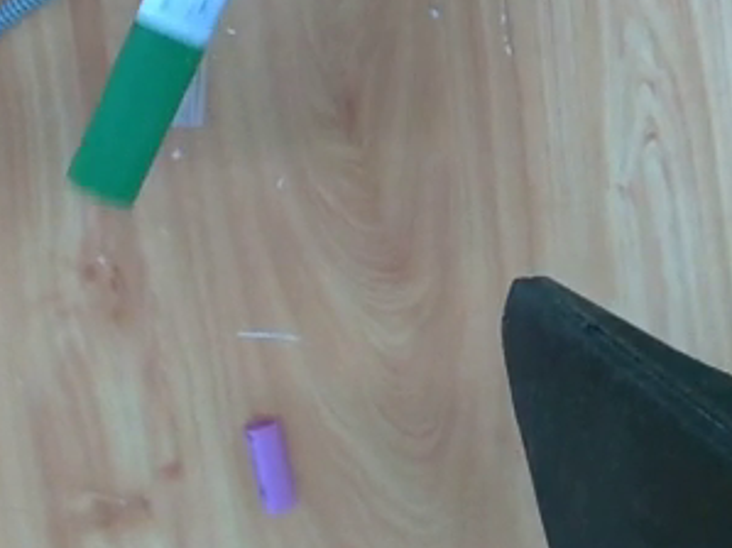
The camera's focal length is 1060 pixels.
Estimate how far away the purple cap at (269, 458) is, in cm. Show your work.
Physical size ~ 3.3 cm
Endpoints: (261, 418), (281, 511)
Size in the image = sqrt((281 - 261)**2 + (511 - 418)**2) = 95 px
Distance = focal length * physical size / size in the image = 1060 * 3.3 / 95 = 36.8 cm
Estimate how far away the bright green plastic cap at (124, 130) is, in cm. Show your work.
Physical size ~ 2.9 cm
Endpoints: (95, 193), (170, 37)
Size in the image = sqrt((170 - 95)**2 + (193 - 37)**2) = 173 px
Distance = focal length * physical size / size in the image = 1060 * 2.9 / 173 = 17.8 cm
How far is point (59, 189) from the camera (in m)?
0.40
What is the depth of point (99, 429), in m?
0.40
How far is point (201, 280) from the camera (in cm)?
37.6
